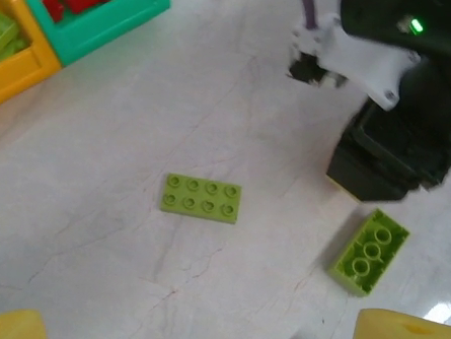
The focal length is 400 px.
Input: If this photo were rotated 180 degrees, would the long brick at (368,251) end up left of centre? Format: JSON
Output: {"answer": "yes"}
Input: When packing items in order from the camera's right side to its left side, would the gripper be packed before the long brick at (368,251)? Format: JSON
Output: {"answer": "no"}
